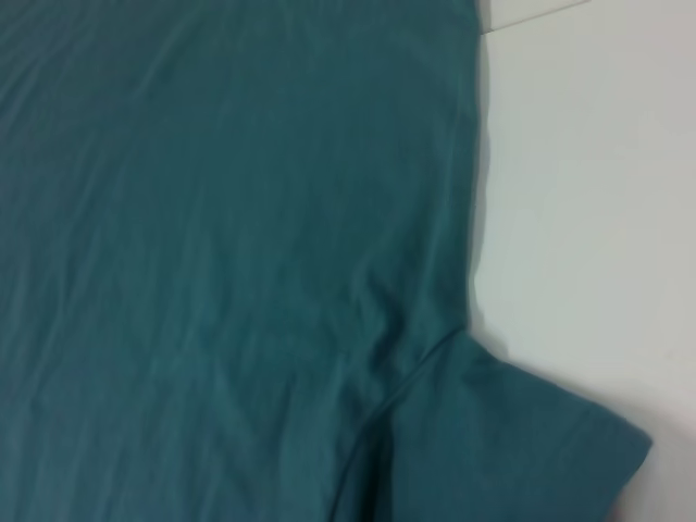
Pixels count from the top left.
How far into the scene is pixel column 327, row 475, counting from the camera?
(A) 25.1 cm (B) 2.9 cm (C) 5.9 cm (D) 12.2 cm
(A)
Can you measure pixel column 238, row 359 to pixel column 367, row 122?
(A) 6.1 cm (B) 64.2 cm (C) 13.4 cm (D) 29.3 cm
(C)
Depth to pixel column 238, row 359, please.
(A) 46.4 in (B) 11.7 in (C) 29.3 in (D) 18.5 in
(B)
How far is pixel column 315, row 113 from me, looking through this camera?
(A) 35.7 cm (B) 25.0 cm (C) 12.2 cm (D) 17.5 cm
(A)
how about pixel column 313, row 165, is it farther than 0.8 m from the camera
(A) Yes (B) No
(B)
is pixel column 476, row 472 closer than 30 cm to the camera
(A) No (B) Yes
(B)
